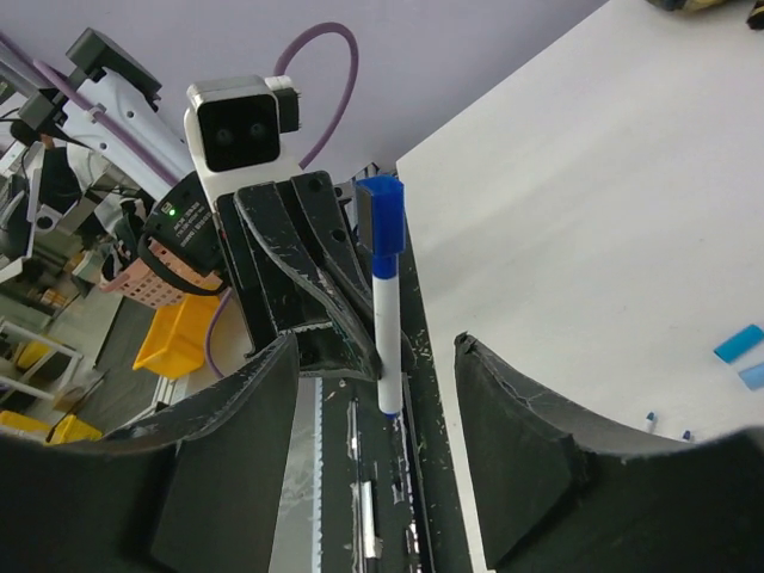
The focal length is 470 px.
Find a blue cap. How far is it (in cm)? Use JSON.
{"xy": [386, 190], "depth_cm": 14.0}
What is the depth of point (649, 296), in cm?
38.4
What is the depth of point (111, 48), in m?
0.367
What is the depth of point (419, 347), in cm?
53.3
